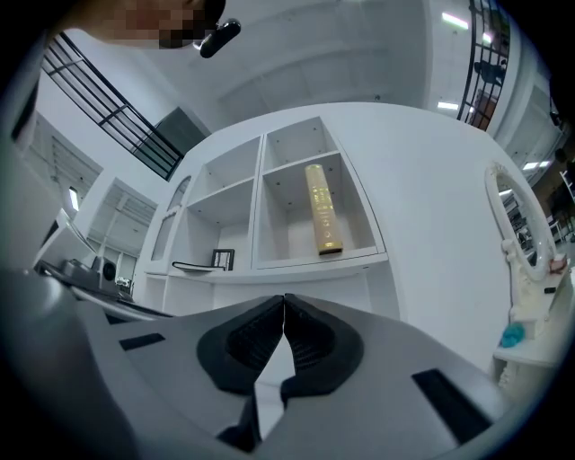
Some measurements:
What's the range from the camera to pixel (222, 246)? Report lengths in inches. Just the number. Answer: 27.1
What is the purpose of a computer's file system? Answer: A file system organises how data is stored, named and retrieved on a storage device.
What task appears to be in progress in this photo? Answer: A gripper appears to be facing a white shelving unit, possibly to pick up or place an item.
camera to pixel (323, 110) distance pls
Report lengths in inches. Just the number. Answer: 41.5
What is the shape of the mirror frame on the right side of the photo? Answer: Oval
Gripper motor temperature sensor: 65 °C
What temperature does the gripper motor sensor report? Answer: The gripper motor sensor reports a temperature of 65 °C.
Tell me the distance from the viewpoint to the spot located at (323, 208). Report lengths in inches. Just the number. Answer: 10.5
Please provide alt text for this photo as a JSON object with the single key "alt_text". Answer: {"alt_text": "Fisheye view from a gripper with dark fingertips facing a white shelving unit that holds a gold-coloured object."}
Which object lies further away from the lens, pixel (316, 151) or pixel (324, 179)? Answer: pixel (316, 151)
